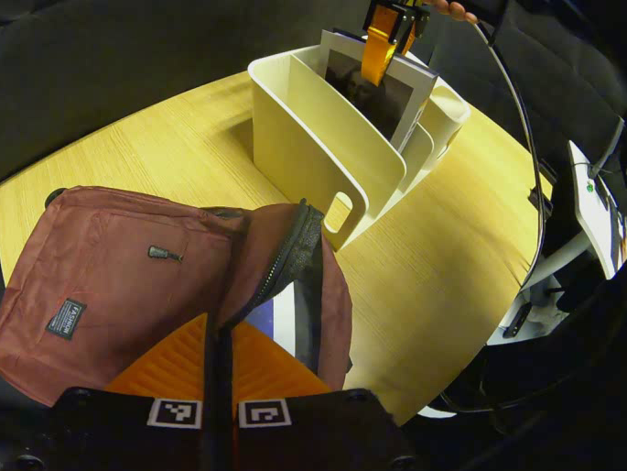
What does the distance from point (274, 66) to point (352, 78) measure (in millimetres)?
111

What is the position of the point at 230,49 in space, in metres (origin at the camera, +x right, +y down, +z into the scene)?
(-0.135, -0.424, 0.465)

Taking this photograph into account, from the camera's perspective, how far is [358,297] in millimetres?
392

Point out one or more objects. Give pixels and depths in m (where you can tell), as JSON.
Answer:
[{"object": "bookshelf", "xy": [329, 134], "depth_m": 0.407}, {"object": "table", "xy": [175, 142], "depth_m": 0.449}, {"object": "schoolbag", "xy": [102, 280], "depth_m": 0.250}, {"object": "book", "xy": [286, 317]}]

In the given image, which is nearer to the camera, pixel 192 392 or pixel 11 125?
pixel 192 392

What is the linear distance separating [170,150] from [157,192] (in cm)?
10.1

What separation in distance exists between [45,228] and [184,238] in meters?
0.178

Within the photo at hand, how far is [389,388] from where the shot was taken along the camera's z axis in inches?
13.60

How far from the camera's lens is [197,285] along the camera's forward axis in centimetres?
29.2

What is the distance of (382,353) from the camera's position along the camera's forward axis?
36.5 cm

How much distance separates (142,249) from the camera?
285mm

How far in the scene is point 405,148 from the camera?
41.7 cm

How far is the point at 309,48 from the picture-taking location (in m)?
0.361

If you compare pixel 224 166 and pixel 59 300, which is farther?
pixel 224 166

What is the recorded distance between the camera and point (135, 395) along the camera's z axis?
70 millimetres

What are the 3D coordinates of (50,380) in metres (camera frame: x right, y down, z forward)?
(-0.225, 0.178, 0.165)

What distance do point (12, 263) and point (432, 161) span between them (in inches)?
29.70

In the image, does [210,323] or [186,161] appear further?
[186,161]
